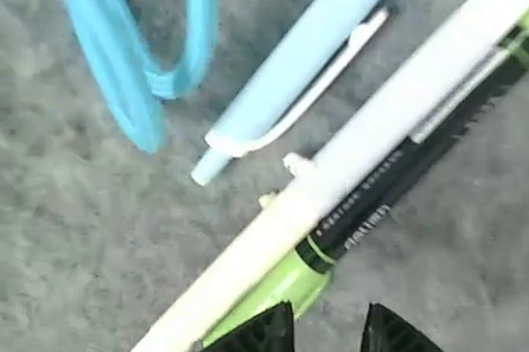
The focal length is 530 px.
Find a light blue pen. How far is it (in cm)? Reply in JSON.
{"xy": [305, 65], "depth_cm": 12.4}
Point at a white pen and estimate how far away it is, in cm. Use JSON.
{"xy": [351, 160], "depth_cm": 12.8}
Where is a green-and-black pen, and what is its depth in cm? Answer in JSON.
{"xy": [458, 100], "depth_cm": 12.4}
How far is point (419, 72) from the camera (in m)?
0.121
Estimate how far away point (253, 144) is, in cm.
13.3
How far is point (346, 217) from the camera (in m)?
0.132
